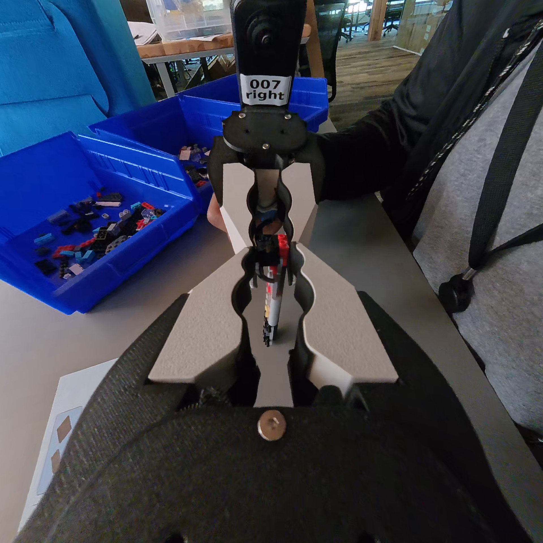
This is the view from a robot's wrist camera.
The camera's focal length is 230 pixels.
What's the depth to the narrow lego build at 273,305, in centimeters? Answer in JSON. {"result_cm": 18.1}
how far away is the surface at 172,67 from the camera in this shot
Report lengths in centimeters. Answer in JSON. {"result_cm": 266.3}
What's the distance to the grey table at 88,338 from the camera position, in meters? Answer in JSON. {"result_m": 0.254}
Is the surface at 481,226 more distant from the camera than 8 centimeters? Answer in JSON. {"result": true}
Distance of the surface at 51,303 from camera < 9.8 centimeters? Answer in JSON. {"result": false}
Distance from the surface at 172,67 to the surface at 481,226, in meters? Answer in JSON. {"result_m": 3.662}
